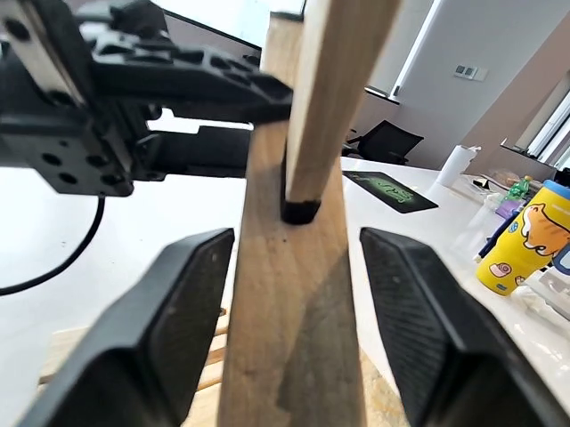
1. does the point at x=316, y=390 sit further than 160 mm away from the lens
nope
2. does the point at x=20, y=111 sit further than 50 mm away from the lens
yep
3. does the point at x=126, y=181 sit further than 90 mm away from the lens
yep
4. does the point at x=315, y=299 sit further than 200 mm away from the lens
nope
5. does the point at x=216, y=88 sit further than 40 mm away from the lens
yep
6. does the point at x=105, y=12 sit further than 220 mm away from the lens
nope
